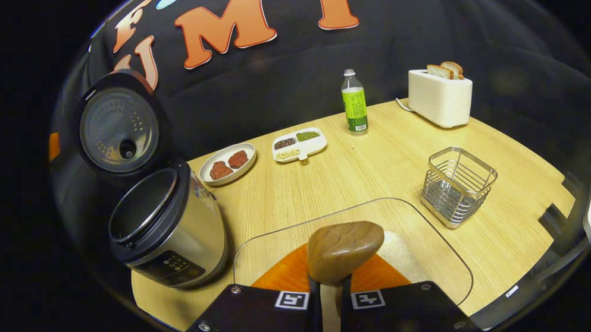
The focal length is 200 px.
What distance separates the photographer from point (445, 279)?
0.143 metres

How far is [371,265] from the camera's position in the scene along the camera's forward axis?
0.318 ft

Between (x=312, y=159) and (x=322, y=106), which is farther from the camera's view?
(x=322, y=106)

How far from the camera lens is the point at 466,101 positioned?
0.328 metres

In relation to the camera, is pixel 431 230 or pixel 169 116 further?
pixel 169 116

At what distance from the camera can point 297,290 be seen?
80 mm

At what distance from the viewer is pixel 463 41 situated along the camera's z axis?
413mm

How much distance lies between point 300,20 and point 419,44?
20.54 inches

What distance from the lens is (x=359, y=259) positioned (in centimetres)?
8.1

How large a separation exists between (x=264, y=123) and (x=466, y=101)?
0.712 meters

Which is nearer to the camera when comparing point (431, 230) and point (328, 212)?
point (431, 230)

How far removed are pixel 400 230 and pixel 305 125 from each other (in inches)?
21.96

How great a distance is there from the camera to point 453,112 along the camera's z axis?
358 millimetres

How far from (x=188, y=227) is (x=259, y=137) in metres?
0.558

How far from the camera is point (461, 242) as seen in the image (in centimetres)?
17.6

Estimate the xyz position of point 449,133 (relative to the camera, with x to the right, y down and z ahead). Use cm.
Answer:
(41.3, -9.6, 38.8)

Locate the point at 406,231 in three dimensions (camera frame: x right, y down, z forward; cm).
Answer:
(16.2, 11.7, 23.8)

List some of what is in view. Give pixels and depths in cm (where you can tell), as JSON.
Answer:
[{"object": "orange mat", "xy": [285, 278], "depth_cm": 9.2}, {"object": "white toaster", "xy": [440, 97], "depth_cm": 36.4}, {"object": "wire chopstick holder", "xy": [457, 186]}, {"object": "green-labelled bottle", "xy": [355, 103], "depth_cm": 45.6}, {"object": "clear container", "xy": [446, 260]}, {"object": "wooden table", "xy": [374, 171], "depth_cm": 38.1}]
